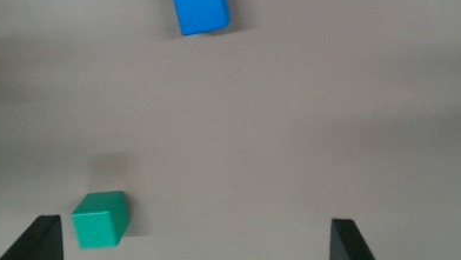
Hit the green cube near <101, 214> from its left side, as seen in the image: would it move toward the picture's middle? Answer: yes
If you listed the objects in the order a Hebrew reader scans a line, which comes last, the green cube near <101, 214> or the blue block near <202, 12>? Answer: the green cube
